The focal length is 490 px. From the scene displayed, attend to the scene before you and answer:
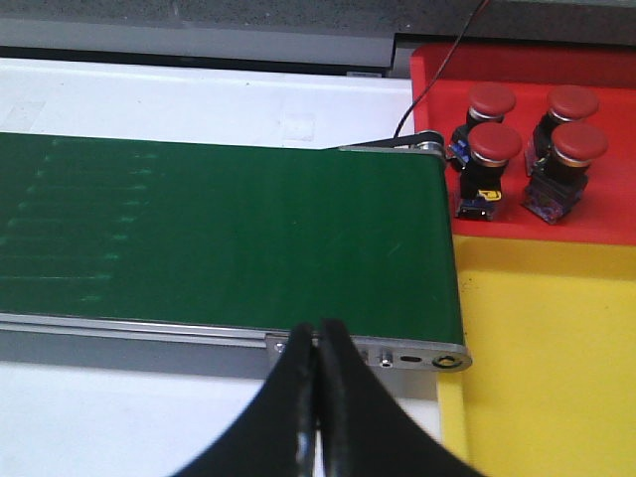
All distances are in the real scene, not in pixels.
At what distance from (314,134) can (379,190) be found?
0.16m

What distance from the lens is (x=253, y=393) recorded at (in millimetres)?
321

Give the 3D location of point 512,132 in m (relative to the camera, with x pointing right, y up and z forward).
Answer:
(0.143, 0.068, 0.356)

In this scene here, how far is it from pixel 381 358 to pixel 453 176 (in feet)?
0.72

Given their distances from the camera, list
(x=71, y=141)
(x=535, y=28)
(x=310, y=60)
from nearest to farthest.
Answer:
(x=71, y=141), (x=535, y=28), (x=310, y=60)

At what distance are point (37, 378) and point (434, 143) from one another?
1.047 feet

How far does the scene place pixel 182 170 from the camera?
346 mm

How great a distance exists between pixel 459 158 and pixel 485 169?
0.07 meters

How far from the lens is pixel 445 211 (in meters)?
0.33

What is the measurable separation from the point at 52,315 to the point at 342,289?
6.49 inches

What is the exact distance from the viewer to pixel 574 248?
1.158 ft

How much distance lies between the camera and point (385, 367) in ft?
0.89

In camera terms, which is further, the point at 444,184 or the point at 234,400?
the point at 444,184

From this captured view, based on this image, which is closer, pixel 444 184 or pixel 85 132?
pixel 444 184

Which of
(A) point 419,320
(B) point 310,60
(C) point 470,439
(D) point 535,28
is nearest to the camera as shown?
(A) point 419,320

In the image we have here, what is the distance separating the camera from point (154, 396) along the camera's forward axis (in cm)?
32.0

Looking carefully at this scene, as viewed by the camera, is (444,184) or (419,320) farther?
(444,184)

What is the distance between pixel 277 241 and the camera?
308 mm

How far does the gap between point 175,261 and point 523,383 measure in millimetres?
235

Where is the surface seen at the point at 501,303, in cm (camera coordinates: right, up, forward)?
(13.4, -5.5, 35.5)

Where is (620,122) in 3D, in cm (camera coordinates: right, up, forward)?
(29.7, 10.1, 48.0)

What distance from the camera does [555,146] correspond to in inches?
14.04

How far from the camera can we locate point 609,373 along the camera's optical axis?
0.32m
